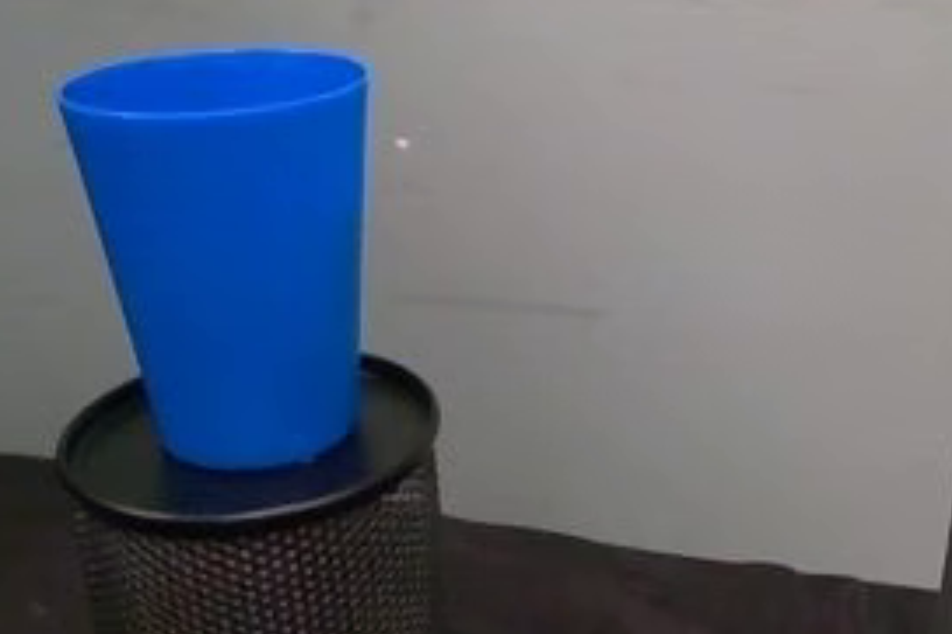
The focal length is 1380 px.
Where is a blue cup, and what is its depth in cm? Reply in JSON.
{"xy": [218, 162], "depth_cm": 26.8}
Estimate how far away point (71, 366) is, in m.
0.857
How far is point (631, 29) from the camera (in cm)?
69.3
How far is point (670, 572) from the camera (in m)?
0.435
